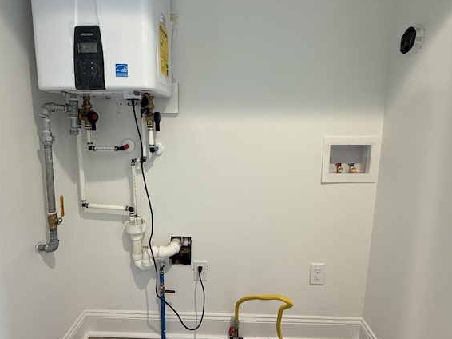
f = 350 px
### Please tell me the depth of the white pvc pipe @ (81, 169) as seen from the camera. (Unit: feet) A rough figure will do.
4 ft

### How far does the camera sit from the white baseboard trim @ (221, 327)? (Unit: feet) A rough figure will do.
5 ft

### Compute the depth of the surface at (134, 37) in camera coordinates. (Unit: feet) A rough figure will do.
3 ft

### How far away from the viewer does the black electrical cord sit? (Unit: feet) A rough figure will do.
5 ft

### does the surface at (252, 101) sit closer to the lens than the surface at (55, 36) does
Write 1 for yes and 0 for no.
0

